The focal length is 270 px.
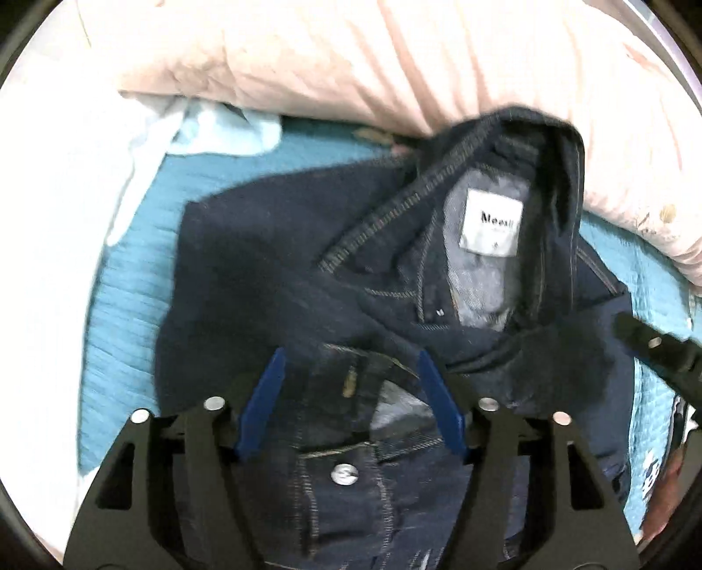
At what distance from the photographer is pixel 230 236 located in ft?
0.617

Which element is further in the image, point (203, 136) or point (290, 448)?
point (203, 136)

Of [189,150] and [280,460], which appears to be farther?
[189,150]

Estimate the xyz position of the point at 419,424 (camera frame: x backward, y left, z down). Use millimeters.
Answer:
(-155, -44, 93)

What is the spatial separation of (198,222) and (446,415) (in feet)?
0.697

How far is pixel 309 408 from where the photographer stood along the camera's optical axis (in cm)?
16.0

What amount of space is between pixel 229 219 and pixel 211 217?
17 mm

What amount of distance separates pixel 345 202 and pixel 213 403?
166mm

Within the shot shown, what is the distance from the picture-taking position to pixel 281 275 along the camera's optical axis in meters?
0.184

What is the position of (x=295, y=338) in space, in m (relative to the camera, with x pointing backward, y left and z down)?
(-0.173, 0.037, 0.038)

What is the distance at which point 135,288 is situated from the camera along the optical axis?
6.49 inches

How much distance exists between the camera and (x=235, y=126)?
207 millimetres

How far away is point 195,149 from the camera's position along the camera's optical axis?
8.08 inches

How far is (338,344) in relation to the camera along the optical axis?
0.572 feet

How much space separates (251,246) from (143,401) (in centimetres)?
16.0

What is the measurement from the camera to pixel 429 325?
18.0 centimetres

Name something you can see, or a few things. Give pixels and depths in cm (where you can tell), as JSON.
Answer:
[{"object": "white neck label", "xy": [492, 224]}, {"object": "dark denim jacket", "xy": [263, 263], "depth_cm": 18.6}, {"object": "teal bed cover", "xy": [127, 333], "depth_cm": 15.6}, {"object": "metal button", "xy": [344, 475]}, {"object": "pale blue cloth", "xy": [227, 132], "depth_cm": 20.7}, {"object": "pink quilt", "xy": [351, 57]}]
